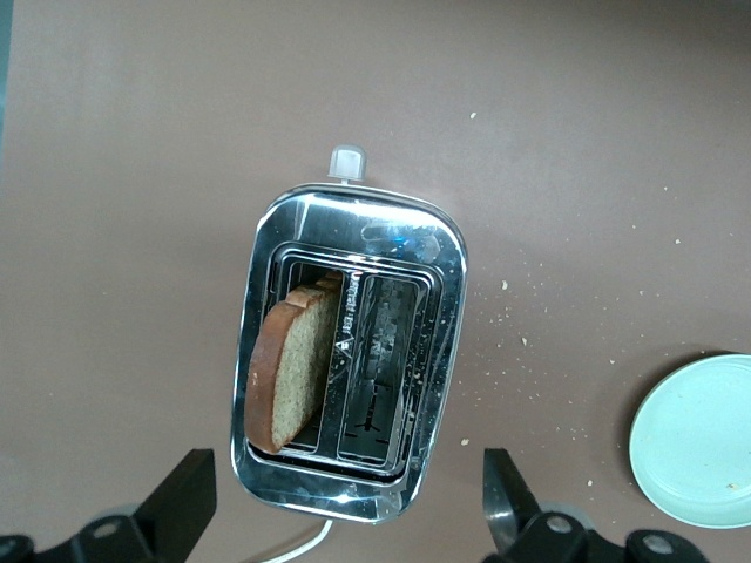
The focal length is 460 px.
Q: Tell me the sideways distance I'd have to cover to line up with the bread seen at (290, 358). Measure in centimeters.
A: left: 4.6
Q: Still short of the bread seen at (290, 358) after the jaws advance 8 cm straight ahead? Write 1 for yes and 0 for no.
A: 1
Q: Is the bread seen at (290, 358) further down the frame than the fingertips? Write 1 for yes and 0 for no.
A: 0
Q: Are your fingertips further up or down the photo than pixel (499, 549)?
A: up
